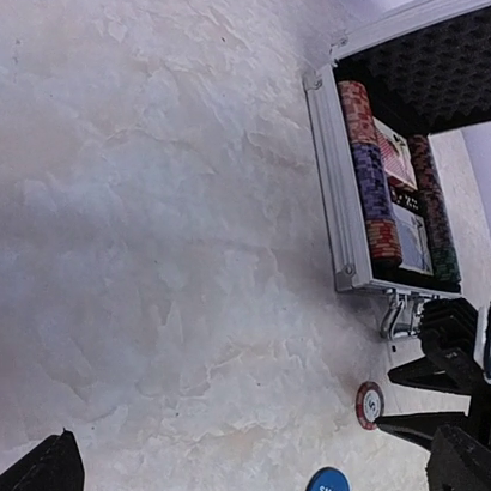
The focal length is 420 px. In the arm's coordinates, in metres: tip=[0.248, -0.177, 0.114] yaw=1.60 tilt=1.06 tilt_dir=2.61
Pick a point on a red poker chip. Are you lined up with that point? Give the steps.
Red poker chip: pixel (370, 402)
Going straight down, the gripper lands at: (87, 433)
Offset right in the image ~ 0.229 m
Offset up in the image ~ 0.012 m
Image right, in the arm's axes = (cos(yaw), sin(yaw)) = (cos(1.60), sin(1.60)) = (-0.029, 1.000)
Image up, in the arm's axes = (-sin(yaw), cos(yaw)) = (-1.000, -0.029)
Move = offset right * image right + offset up * image up = 0.229 * (-0.029, 1.000) + 0.012 * (-1.000, -0.029) = (-0.019, 0.229) m
New position = tip + move = (0.248, -0.177) + (-0.019, 0.229) = (0.229, 0.052) m
Distance to move = sqrt((-0.019)**2 + 0.229**2) = 0.230 m
Lined up (within 0.02 m)? 0.230 >= 0.02, so no
